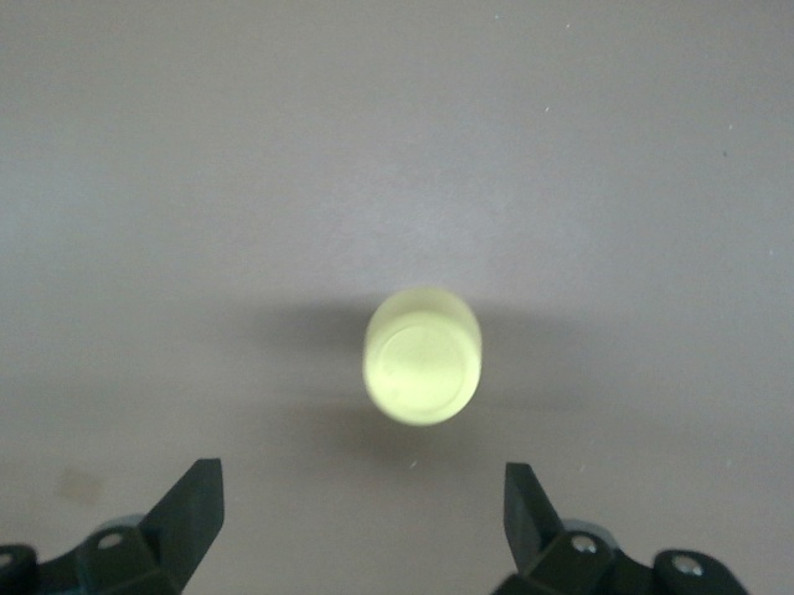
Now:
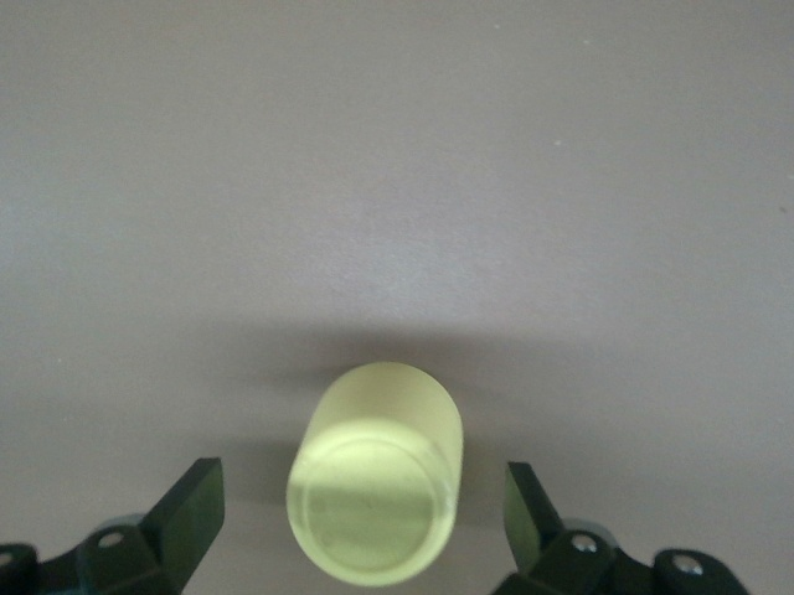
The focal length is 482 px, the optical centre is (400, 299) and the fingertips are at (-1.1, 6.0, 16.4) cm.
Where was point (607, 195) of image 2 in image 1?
[587, 149]
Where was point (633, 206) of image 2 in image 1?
[608, 156]
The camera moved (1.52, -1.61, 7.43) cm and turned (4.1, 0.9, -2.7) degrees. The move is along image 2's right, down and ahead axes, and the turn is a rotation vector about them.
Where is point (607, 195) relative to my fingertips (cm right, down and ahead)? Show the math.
Same point in image 1: (587, 149)
Lens distortion: small
Without the rotation = (587, 149) rotated by (-4.1, -0.9, 2.7) degrees = (581, 195)
Shift in x = 581 - 607 = -26 px
Pixels from centre = 581 - 400 = 181 px
Depth = (focal length * move right - pixels from centre * move ahead) / shift = (482 * 1.52 - 181 * 7.43) / (-26) = (732.64 - 1344.83) / (-26) = -612.19 / (-26) = 23.5 cm
Right of the camera = (x - centre x) * depth / focal length = (607 - 400) * 23.5 / 482 = 10.1 cm
Down from the camera = (y - centre y) * depth / focal length = (195 - 299) * 23.5 / 482 = -5.1 cm
From the fingertips = (right, down, depth) - fingertips = (10.1, -5.1, 23.5) - (-1.1, 6.0, 16.4) = (11.2, -11.1, 7.1) cm
Would closing now pinch that exact spot? no
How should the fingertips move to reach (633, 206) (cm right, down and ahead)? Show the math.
Same point in image 1: (608, 156)
Lens distortion: small
Without the rotation = (608, 156) rotated by (-4.1, -0.9, 2.7) degrees = (601, 203)
Shift in x = 601 - 633 = -32 px
Pixels from centre = 601 - 400 = 201 px
Depth = (focal length * move right - pixels from centre * move ahead) / shift = (482 * 1.52 - 201 * 7.43) / (-32) = (732.64 - 1493.43) / (-32) = -760.79 / (-32) = 23.8 cm
Right of the camera = (x - centre x) * depth / focal length = (633 - 400) * 23.8 / 482 = 11.5 cm
Down from the camera = (y - centre y) * depth / focal length = (206 - 299) * 23.8 / 482 = -4.6 cm
From the fingertips = (right, down, depth) - fingertips = (11.5, -4.6, 23.8) - (-1.1, 6.0, 16.4) = (12.6, -10.6, 7.4) cm
Would closing now pinch that exact spot? no
